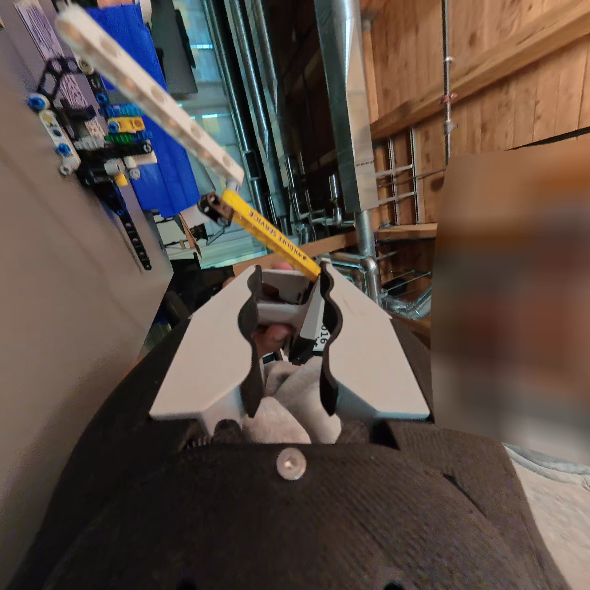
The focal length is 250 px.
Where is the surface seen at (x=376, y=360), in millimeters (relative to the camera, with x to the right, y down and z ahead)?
(26, 21, 78)

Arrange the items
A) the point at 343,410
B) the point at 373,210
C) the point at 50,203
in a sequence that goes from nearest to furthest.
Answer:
the point at 343,410 < the point at 50,203 < the point at 373,210

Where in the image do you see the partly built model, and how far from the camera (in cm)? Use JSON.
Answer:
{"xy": [96, 140], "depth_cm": 17.5}

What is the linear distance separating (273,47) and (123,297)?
596.2cm

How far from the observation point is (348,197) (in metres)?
2.923

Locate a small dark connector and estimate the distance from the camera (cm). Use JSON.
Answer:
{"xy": [213, 207], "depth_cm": 11.5}

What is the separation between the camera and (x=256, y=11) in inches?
153.73

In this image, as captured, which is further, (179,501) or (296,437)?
(296,437)

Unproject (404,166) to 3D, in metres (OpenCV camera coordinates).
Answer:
(1.383, -1.628, 3.126)

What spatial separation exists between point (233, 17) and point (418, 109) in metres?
4.523

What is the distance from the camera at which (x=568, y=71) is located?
169.9 centimetres

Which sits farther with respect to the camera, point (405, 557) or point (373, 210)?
point (373, 210)

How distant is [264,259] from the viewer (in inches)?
121.20

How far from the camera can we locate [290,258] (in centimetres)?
15.5

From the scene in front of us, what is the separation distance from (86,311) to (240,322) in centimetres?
9.4

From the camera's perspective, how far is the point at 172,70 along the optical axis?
187.34 inches

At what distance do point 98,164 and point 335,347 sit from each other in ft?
0.724

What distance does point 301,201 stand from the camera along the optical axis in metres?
4.851

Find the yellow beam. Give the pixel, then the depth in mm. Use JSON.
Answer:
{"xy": [271, 236], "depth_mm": 139}

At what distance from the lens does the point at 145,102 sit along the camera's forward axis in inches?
3.66

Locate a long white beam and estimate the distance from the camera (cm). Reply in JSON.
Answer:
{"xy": [150, 92], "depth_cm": 9.2}
